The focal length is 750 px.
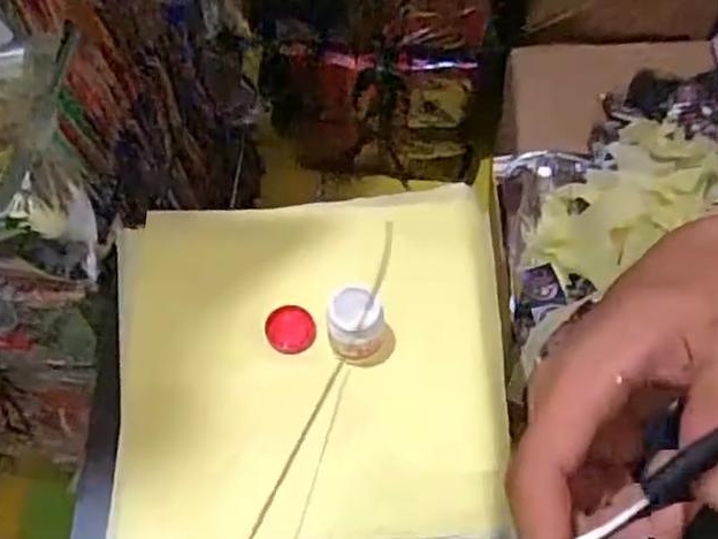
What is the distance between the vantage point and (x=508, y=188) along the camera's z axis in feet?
4.227

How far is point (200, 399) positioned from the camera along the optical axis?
78.9 cm

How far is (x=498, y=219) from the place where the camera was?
1262mm

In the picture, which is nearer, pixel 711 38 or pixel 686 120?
pixel 686 120

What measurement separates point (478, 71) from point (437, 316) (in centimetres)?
78.9

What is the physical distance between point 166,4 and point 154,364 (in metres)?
0.573

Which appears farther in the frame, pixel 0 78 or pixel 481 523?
pixel 481 523

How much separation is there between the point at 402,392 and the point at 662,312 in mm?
561

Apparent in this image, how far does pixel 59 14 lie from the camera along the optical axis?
824 mm

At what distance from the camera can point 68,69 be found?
86.8 cm

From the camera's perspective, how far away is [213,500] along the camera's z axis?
0.742m

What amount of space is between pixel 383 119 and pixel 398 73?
122mm

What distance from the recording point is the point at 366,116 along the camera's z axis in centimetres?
156.8

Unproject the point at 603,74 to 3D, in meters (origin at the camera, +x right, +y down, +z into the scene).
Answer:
(0.505, -0.402, 1.528)

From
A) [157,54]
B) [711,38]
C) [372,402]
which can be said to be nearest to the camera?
[372,402]

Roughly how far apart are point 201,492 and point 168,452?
5.3cm

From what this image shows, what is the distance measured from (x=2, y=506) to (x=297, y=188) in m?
0.868

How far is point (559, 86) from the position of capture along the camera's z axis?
60.65 inches

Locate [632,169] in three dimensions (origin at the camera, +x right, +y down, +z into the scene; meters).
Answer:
(0.444, -0.161, 1.200)

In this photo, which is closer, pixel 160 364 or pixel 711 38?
pixel 160 364

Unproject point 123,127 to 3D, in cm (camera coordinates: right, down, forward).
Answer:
(-30.7, -18.5, 98.6)

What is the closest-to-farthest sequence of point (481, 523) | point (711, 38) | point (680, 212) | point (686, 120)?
point (481, 523) → point (680, 212) → point (686, 120) → point (711, 38)

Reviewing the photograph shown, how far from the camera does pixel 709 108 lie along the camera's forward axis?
1.345m
